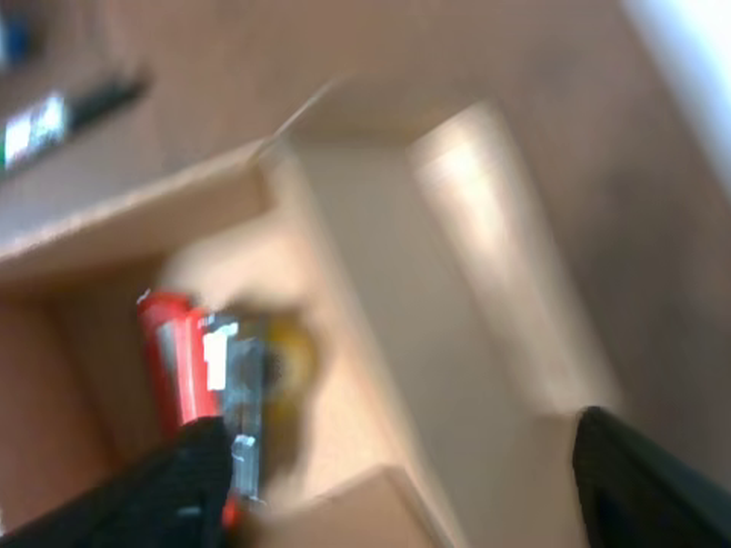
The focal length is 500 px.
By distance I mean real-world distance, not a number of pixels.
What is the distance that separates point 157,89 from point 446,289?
0.206 metres

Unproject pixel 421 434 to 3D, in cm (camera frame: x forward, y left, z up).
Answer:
(21.5, -2.5, -7.0)

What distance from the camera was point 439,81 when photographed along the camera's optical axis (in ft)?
1.041

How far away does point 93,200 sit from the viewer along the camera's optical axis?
28.5 cm

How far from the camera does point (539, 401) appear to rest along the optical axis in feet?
1.025

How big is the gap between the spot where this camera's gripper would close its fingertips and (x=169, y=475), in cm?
4.1

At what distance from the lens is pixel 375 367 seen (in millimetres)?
209

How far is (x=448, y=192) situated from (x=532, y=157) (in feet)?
0.215

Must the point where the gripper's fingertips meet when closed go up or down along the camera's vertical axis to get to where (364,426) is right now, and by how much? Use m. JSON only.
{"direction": "down", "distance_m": 0.056}

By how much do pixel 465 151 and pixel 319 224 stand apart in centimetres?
14.6

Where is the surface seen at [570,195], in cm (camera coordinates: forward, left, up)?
(32.4, -13.9, 5.3)

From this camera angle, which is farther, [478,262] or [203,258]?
[478,262]

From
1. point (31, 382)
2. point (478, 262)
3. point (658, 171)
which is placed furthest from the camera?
point (658, 171)

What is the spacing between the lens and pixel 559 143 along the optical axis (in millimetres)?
326

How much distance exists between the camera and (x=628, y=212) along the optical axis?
32.9 cm

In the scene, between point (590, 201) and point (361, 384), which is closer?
point (361, 384)

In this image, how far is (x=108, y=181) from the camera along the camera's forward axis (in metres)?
0.286

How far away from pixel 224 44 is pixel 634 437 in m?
0.306

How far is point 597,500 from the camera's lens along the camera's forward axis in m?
0.082

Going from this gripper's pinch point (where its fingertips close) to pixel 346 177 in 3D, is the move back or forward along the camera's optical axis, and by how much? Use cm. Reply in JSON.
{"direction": "forward", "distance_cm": 15.3}

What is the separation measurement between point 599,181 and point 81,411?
13.48 inches

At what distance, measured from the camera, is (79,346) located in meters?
0.278

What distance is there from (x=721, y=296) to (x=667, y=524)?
349 millimetres

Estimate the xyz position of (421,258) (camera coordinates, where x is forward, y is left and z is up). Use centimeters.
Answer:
(28.6, -3.3, 0.9)

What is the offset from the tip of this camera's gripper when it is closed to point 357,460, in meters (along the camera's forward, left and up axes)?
(0.198, 0.011, -0.076)

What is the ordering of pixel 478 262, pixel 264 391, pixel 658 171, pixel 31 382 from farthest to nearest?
pixel 658 171
pixel 478 262
pixel 264 391
pixel 31 382

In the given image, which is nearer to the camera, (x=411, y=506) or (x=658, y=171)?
(x=411, y=506)
